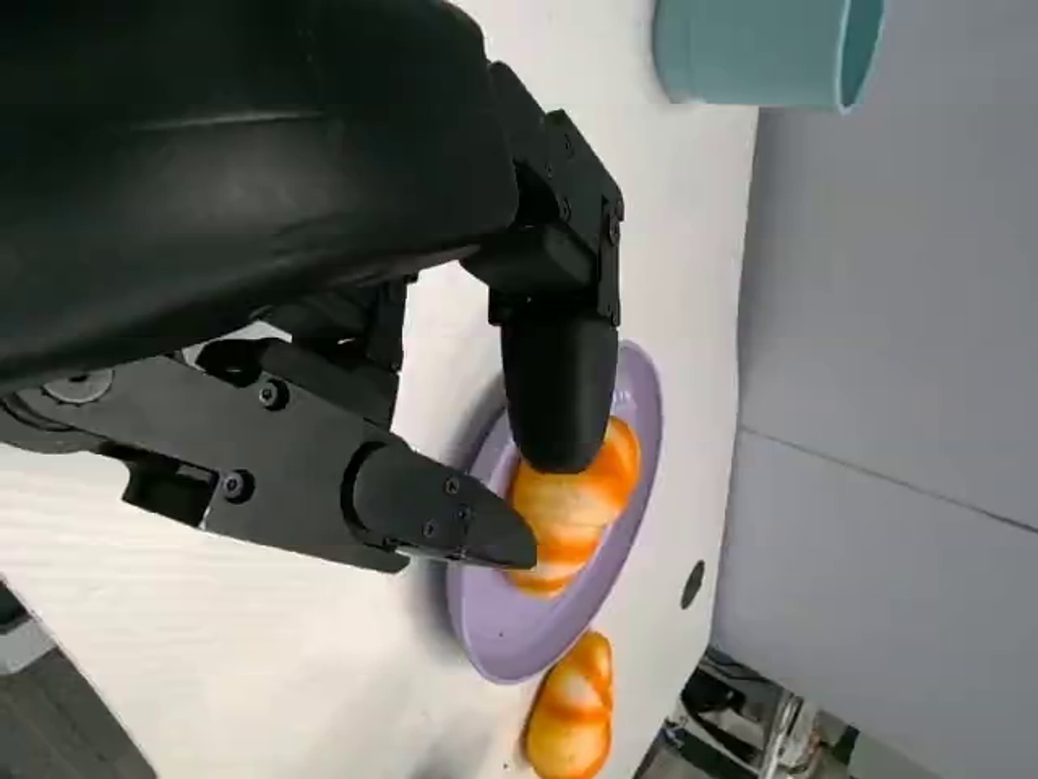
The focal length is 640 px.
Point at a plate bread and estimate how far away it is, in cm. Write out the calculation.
Pixel: (610, 471)
Edge pixels: (516, 466), (605, 528)
Size in pixels = sqrt((605 - 516)**2 + (528 - 466)**2) = 108 px
Physical size ~ 6.0 cm
Distance = focal length * physical size / size in pixels = 640 * 6.0 / 108 = 35.6 cm
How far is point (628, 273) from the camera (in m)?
0.389
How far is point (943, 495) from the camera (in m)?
0.571
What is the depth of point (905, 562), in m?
0.621
